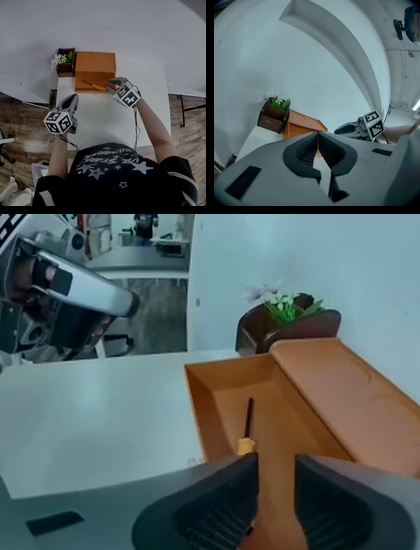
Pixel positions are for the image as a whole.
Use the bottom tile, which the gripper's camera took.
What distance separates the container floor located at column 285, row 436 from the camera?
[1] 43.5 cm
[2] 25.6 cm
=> 2
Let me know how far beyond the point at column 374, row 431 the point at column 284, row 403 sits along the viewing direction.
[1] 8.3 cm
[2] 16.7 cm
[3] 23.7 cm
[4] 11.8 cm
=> 4
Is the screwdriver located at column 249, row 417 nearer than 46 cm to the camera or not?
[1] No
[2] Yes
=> 2
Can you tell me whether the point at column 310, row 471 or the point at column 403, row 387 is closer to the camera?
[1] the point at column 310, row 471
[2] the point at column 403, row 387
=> 1
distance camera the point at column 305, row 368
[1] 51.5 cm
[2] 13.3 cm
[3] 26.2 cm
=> 3
